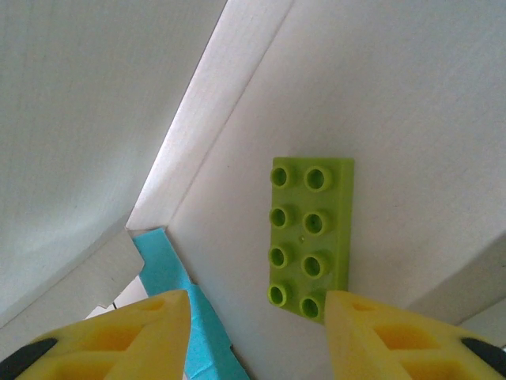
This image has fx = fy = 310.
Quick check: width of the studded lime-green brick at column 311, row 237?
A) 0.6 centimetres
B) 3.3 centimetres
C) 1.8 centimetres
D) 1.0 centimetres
B

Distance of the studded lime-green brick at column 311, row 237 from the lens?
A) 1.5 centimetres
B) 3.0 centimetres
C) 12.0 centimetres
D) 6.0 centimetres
C

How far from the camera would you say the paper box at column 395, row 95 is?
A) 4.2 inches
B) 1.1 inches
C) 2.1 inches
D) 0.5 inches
A

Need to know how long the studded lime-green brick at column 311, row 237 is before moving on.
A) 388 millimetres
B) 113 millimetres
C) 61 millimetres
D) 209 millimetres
C

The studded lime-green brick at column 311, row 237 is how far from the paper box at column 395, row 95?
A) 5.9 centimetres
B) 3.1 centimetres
A

